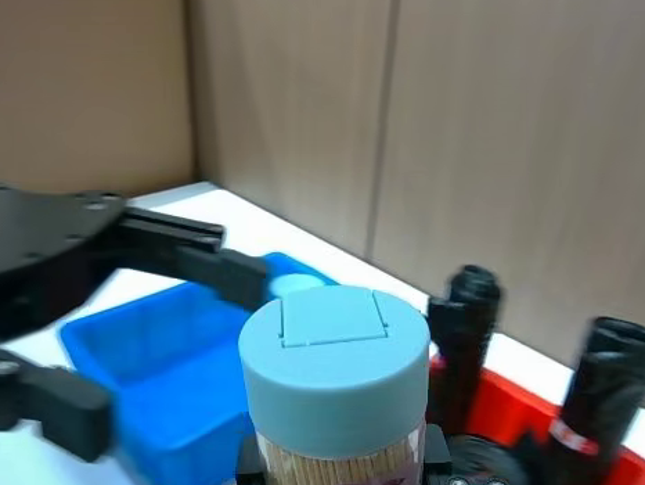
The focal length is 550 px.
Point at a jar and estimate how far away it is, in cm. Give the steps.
Position in the image: (334, 355)
Edge pixels: (258, 432), (422, 419)
Apparent span = √((422 − 258)² + (432 − 419)²) = 165 px
Real span ≈ 3.9 cm
Distance from the camera = focal length × real span ÷ apparent span = 550 × 3.9 ÷ 165 = 13.0 cm
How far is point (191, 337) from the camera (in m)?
0.54
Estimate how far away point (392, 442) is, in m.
0.12
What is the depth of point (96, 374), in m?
0.40
